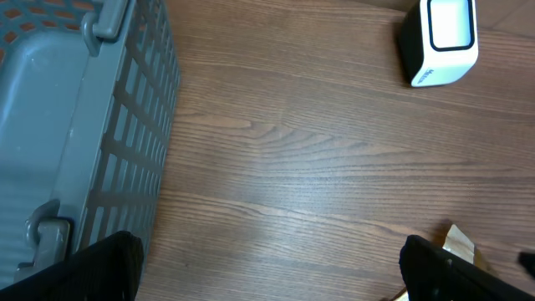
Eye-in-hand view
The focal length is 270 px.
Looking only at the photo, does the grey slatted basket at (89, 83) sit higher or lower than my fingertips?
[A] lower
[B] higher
B

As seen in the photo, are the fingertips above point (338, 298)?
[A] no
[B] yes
B

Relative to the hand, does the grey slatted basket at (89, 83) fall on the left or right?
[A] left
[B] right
A

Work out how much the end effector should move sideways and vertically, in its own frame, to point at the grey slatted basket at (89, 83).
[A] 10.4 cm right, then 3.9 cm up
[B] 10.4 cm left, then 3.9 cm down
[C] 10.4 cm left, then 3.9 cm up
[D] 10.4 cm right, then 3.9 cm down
C

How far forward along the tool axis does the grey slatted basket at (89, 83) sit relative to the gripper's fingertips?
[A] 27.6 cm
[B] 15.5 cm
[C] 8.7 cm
C

